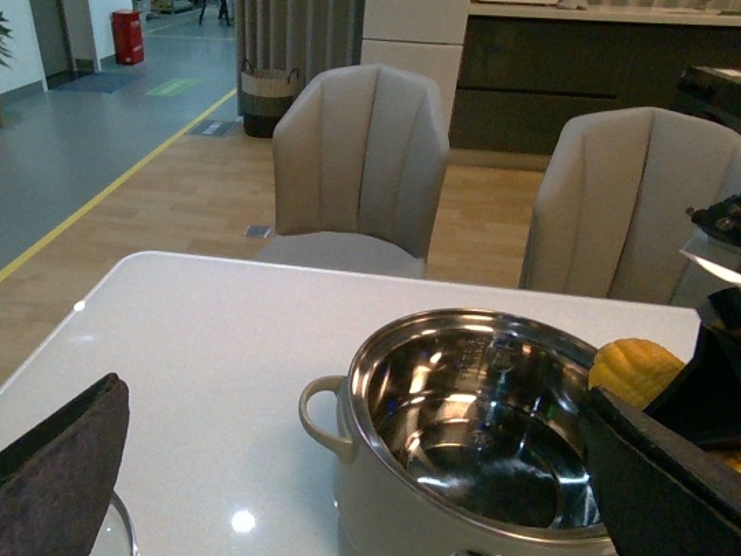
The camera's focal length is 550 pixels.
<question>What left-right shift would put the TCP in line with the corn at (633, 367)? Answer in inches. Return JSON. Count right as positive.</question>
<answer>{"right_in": 7.2}</answer>
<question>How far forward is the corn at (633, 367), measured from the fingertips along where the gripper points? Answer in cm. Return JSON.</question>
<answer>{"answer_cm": 17.0}</answer>
